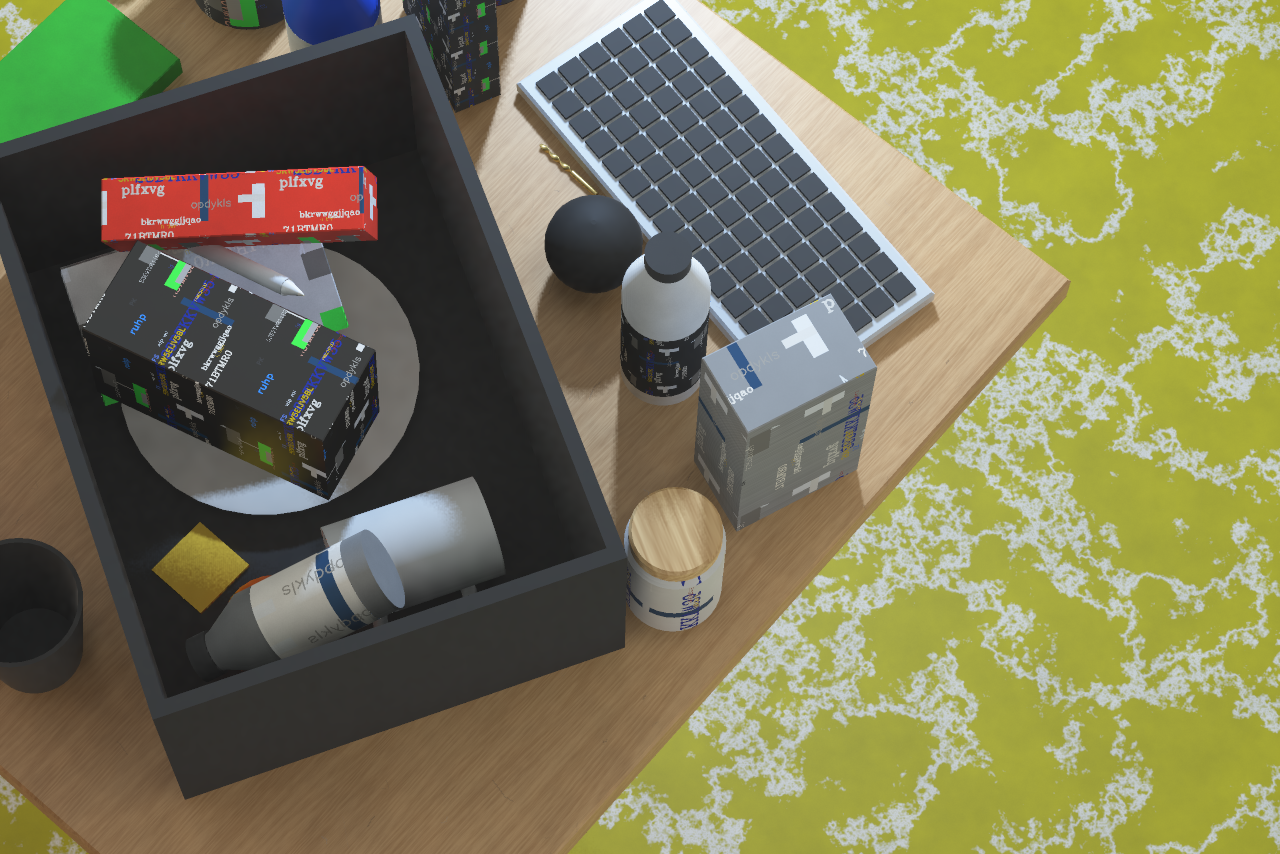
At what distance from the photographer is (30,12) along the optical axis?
325.4cm

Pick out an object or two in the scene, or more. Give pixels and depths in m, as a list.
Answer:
- bottle [301,608]: 2.038 m
- jar [674,559]: 2.082 m

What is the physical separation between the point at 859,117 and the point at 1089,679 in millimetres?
603

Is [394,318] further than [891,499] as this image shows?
No

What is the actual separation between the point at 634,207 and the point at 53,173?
39.7 centimetres

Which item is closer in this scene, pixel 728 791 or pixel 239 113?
pixel 239 113

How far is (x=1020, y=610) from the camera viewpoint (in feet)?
9.94

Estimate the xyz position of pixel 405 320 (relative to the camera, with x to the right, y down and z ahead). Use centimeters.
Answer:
(-15.8, -7.2, 224.0)

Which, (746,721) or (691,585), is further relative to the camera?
(746,721)

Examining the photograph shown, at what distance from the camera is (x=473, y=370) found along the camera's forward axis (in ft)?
7.36

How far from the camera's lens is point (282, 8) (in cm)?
232.7

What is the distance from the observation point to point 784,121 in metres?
2.32

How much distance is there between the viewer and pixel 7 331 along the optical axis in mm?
2252

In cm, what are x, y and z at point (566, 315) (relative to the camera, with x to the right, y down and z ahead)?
(-5.0, -7.6, 226.3)

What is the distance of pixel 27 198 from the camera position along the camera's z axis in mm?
2172

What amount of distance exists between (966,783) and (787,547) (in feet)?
2.71

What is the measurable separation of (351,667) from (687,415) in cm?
33.9

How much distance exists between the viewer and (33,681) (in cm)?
211.5
